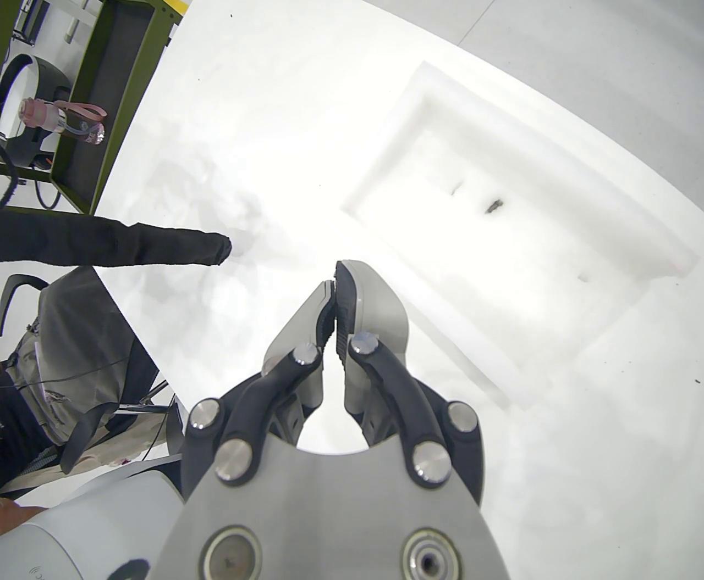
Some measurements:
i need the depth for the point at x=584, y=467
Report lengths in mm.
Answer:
Looks like 218 mm.
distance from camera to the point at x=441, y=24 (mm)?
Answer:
It's about 731 mm away.
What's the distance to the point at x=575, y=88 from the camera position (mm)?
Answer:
It's roughly 632 mm from the lens.
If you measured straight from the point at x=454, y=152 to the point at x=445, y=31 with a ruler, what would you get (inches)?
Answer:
Close to 32.6 in.
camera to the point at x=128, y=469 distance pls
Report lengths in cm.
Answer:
It's roughly 46.9 cm from the lens.
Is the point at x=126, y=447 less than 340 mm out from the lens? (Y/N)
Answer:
N
